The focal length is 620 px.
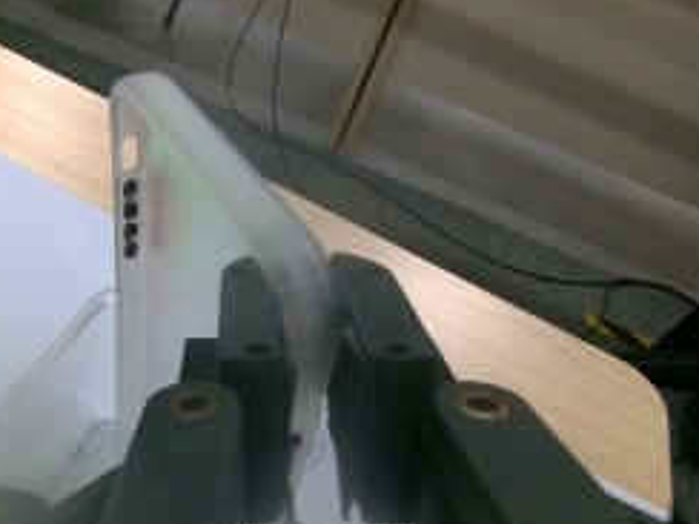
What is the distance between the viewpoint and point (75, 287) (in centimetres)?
24.8

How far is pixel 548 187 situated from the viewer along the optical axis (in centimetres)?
178.3

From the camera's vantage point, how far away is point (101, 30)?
163.8 centimetres

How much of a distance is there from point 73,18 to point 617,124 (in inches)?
54.30

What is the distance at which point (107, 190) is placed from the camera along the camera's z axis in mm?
322

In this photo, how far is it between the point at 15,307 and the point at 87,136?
0.148 m

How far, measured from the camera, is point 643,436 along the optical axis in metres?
0.341

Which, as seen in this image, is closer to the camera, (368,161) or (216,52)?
(368,161)

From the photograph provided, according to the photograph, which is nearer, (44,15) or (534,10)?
(534,10)

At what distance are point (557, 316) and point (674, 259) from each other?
0.467 m

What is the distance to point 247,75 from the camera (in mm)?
1675

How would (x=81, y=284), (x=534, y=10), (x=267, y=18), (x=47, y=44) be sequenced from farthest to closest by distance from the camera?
1. (x=47, y=44)
2. (x=267, y=18)
3. (x=534, y=10)
4. (x=81, y=284)

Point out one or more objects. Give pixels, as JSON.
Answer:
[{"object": "thin frosted phone case", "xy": [196, 213]}]

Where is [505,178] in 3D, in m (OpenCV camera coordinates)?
(0.402, -0.220, 1.739)

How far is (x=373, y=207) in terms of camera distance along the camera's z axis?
4.993ft

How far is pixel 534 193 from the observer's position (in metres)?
1.741

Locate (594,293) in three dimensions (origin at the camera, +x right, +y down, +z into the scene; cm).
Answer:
(57.0, 7.5, 158.8)

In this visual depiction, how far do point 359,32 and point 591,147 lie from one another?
1.762ft
